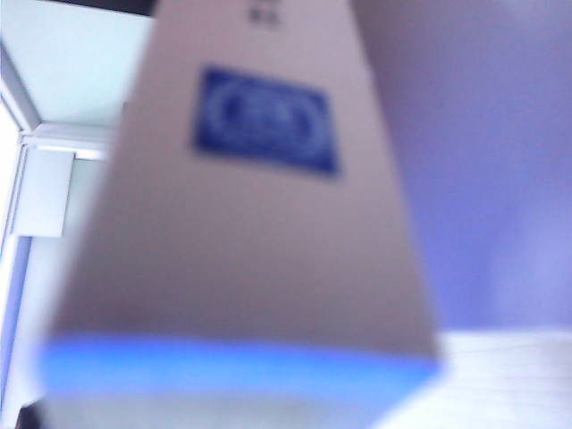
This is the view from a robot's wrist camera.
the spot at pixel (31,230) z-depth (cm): 75.8
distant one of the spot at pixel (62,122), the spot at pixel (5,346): spot at pixel (62,122)
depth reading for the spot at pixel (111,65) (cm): 68.1
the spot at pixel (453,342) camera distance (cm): 20.0
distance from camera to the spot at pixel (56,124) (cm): 80.6
